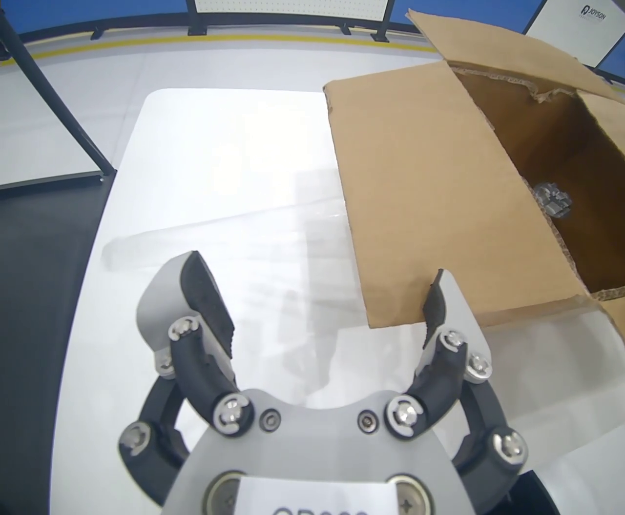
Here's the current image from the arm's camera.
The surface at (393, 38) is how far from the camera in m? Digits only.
1.9
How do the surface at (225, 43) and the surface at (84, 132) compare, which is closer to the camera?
surface at (84, 132)
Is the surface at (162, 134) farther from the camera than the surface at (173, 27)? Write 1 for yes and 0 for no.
0
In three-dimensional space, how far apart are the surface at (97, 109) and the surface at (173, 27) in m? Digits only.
1.0
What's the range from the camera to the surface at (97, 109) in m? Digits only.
1.1
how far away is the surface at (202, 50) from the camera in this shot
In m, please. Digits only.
1.5
